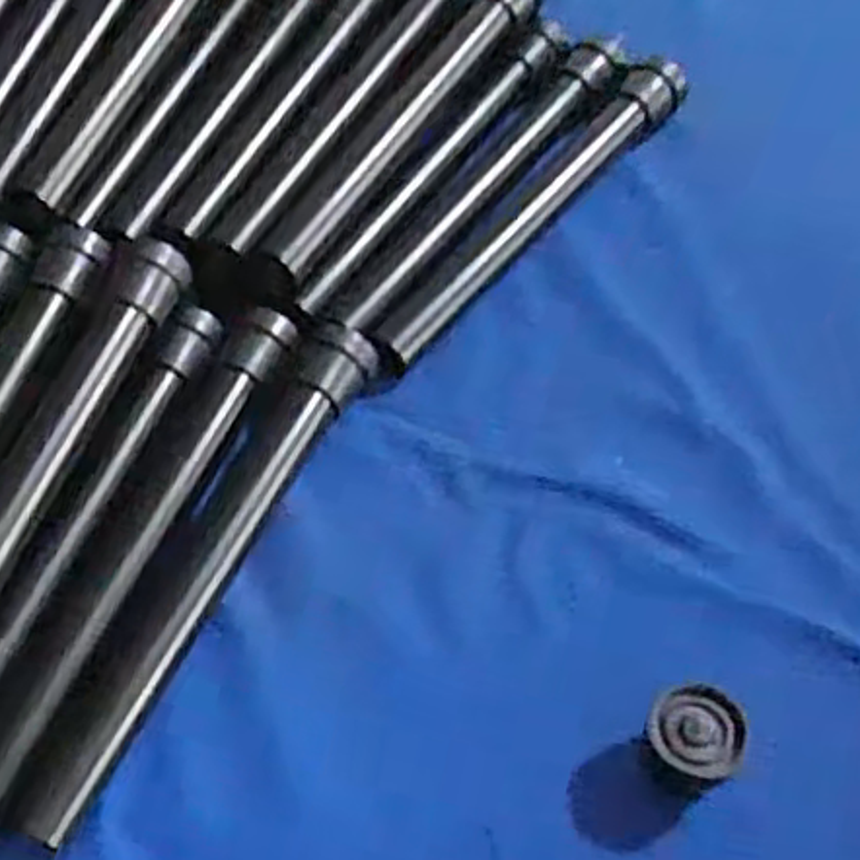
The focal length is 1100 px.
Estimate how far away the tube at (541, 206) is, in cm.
56.1
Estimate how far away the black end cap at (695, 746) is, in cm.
39.9
